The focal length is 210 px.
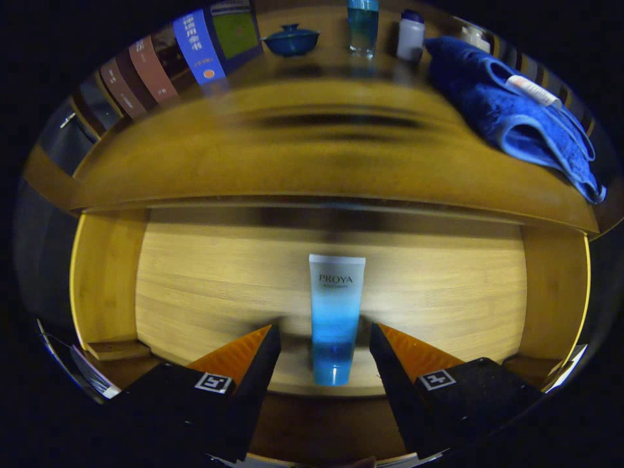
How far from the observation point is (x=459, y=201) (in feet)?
0.25

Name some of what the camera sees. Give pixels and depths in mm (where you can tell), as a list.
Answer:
- countertop (294,163): 92 mm
- open wooden drawer (105,280)
- blue plastic squeeze tube (336,318)

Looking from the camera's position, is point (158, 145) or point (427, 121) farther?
point (158, 145)

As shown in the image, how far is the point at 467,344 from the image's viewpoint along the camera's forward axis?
12.8 centimetres

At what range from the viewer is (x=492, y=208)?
7.4 centimetres

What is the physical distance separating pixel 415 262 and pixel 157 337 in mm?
270

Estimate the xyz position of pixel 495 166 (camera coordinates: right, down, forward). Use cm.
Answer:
(10.2, -4.6, 8.1)

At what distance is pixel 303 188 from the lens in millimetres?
87

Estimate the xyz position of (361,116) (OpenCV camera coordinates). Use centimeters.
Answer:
(2.6, -7.5, 9.9)

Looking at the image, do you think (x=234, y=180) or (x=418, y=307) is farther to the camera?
(x=418, y=307)

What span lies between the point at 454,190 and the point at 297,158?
74 millimetres

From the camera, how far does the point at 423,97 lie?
0.10m

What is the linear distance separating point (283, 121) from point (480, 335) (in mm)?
250

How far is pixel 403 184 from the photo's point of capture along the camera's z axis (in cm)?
8.3

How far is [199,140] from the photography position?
108 millimetres

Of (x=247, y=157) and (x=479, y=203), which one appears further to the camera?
(x=247, y=157)

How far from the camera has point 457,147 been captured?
86 mm

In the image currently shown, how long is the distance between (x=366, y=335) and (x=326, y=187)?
12.7 cm
